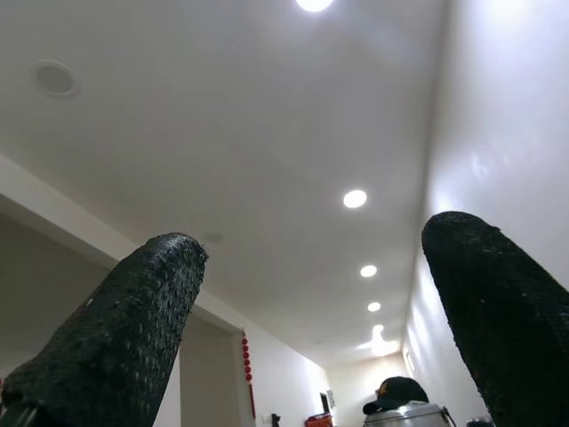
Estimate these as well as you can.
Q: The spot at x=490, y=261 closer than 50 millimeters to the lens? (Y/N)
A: N.
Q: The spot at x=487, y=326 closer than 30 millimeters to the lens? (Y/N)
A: N.
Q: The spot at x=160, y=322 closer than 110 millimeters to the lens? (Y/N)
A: Y.
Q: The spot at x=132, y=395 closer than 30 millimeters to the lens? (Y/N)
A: N.
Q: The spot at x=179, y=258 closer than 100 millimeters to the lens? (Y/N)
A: Y.
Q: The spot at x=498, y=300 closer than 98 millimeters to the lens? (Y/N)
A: Y.
